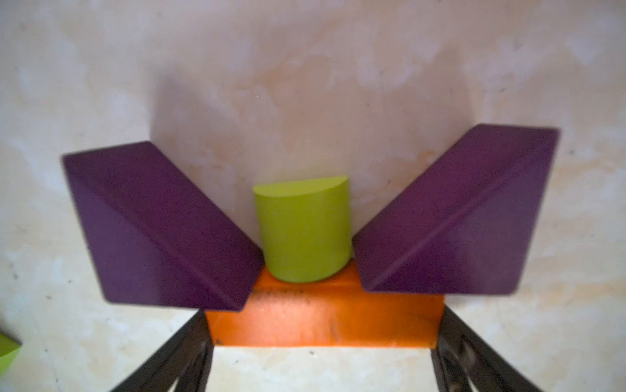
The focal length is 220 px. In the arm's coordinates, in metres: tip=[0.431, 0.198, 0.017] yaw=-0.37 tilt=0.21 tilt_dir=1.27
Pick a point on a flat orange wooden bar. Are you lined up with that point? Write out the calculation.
Flat orange wooden bar: pixel (323, 319)
Spot straight below the gripper: (314, 319)
Offset right in the picture: about 0.003 m
Offset up in the picture: about 0.013 m
Picture right, in the arm's axes = (cos(yaw), sin(yaw)) = (cos(-0.37), sin(-0.37)) = (0.932, -0.362)
Picture up, in the arm's axes = (-sin(yaw), cos(yaw)) = (0.362, 0.932)
Move = offset right * picture right + offset up * picture up = 0.003 * (0.932, -0.362) + 0.013 * (0.362, 0.932) = (0.008, 0.011) m
New position = tip + move = (0.431, 0.198) + (0.008, 0.011) = (0.439, 0.209) m
Length of the move = sqrt(0.008^2 + 0.011^2) = 0.014 m
Lined up (within 0.02 m)? 0.014 < 0.02, so yes
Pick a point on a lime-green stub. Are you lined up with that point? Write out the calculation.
Lime-green stub: pixel (303, 231)
Spot straight below the gripper: (314, 319)
Offset right in the picture: about -0.004 m
Offset up in the picture: about 0.046 m
Picture right, in the arm's axes = (cos(yaw), sin(yaw)) = (cos(-0.37), sin(-0.37)) = (0.932, -0.362)
Picture up, in the arm's axes = (-sin(yaw), cos(yaw)) = (0.362, 0.932)
Move = offset right * picture right + offset up * picture up = -0.004 * (0.932, -0.362) + 0.046 * (0.362, 0.932) = (0.013, 0.044) m
New position = tip + move = (0.431, 0.198) + (0.013, 0.044) = (0.444, 0.242) m
Length of the move = sqrt(0.013^2 + 0.044^2) = 0.046 m
Lined up (within 0.02 m)? 0.046 >= 0.02, so no
